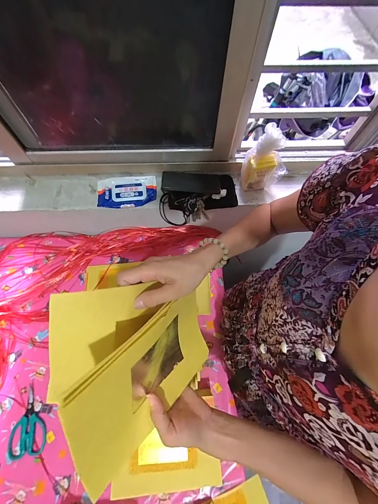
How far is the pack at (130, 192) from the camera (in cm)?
64.7
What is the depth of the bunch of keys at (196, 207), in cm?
63.4
